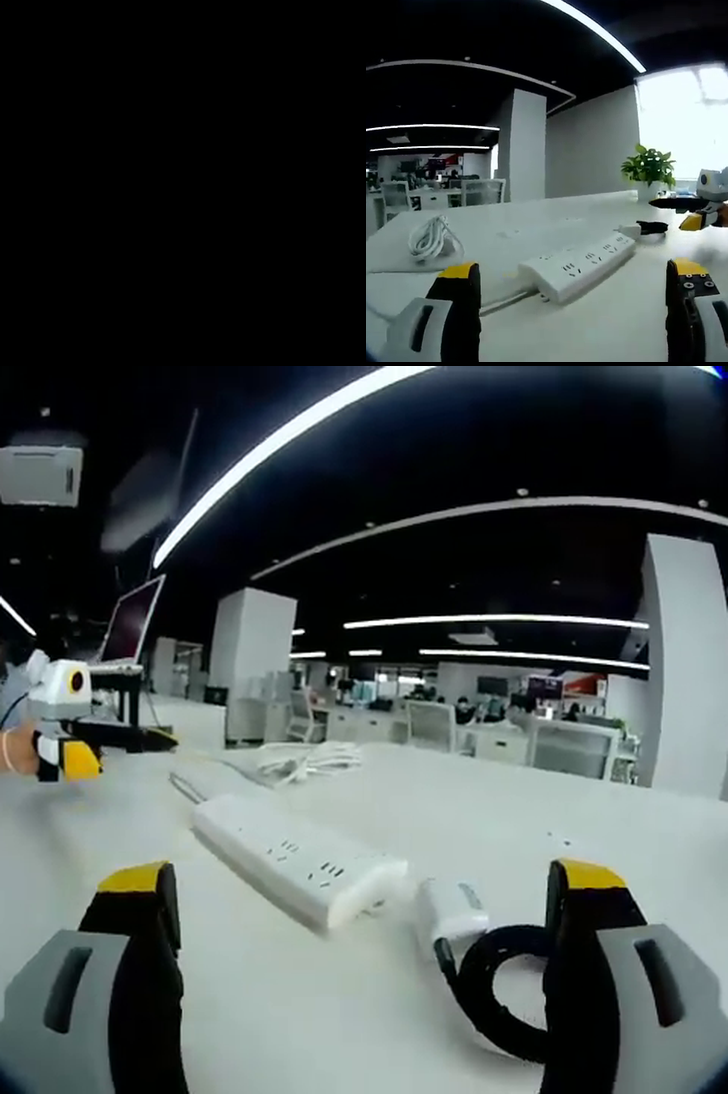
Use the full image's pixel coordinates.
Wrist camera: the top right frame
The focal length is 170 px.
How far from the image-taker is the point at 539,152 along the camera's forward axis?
10.293 feet

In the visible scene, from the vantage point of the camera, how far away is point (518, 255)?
30.3 centimetres

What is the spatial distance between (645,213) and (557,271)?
1.849 ft

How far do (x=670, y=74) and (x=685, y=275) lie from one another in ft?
9.653

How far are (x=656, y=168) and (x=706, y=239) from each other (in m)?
0.697

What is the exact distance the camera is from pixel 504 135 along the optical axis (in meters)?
2.995

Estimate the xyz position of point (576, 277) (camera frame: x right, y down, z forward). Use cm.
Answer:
(3.3, 11.8, 17.9)

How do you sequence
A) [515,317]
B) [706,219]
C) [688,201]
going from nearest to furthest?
[515,317], [706,219], [688,201]

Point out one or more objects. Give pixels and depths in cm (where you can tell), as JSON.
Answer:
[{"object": "power strip", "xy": [580, 265], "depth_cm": 20.3}, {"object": "pale bench", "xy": [625, 328]}]

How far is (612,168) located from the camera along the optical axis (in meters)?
2.581

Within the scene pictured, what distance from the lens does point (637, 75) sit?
2.095 metres

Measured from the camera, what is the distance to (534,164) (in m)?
3.080

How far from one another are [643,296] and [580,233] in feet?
0.925

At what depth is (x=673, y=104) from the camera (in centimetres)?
171.2

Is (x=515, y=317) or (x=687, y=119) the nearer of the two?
(x=515, y=317)

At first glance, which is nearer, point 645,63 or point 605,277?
point 605,277

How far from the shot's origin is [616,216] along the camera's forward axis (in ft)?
1.884

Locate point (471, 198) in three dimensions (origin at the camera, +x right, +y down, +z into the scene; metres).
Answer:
(-0.712, 0.158, 1.449)
